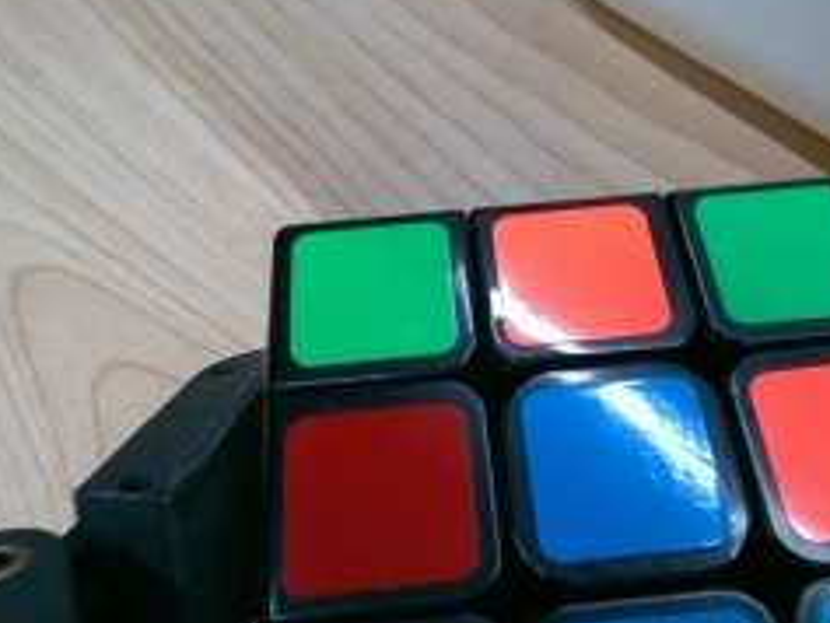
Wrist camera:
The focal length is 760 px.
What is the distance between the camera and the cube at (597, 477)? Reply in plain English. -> The range from the camera to the cube at (597, 477) is 0.056 meters.
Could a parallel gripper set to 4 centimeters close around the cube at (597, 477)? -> Yes.
